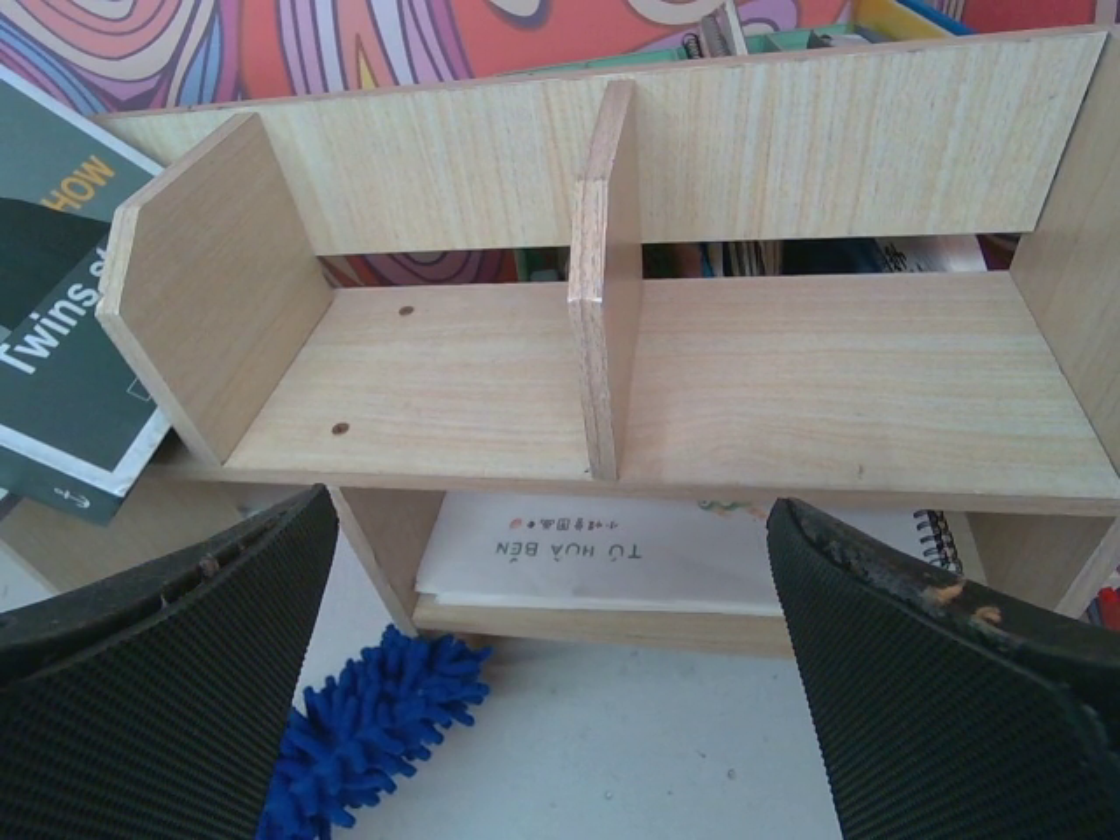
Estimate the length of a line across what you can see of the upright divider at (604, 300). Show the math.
Actual size ≈ 15.7 cm
Edges: (604, 93), (604, 478)
Size in the image = 478 - 93 = 385 px
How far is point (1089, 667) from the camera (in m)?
0.062
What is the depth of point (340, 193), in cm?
36.2
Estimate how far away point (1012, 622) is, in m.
0.080
